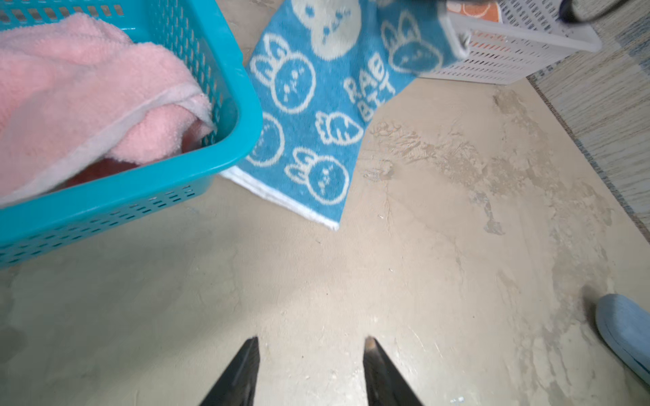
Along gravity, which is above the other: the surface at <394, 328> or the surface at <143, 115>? the surface at <143, 115>
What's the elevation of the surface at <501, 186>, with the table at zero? 0 mm
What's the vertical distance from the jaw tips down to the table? 109 mm
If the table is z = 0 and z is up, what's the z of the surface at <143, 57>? 119 mm
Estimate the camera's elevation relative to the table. 212 mm
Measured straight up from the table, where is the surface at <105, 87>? 119 mm
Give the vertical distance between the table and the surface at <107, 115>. 114 mm
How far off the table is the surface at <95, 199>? 106 mm
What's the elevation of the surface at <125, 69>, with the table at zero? 120 mm
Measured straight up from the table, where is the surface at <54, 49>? 76 mm
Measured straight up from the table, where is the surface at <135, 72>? 119 mm
